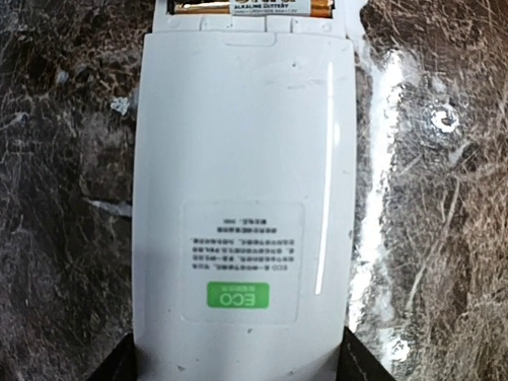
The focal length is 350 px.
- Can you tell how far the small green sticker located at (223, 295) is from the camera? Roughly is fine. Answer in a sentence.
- In this image, the depth of the small green sticker located at (223, 295) is roughly 8 centimeters.
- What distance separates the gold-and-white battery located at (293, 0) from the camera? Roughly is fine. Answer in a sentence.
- The gold-and-white battery located at (293, 0) lies at roughly 8 centimeters from the camera.
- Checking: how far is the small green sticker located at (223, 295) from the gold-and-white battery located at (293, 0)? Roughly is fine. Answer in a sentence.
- The estimated distance from the gold-and-white battery located at (293, 0) to the small green sticker located at (223, 295) is 8 centimeters.
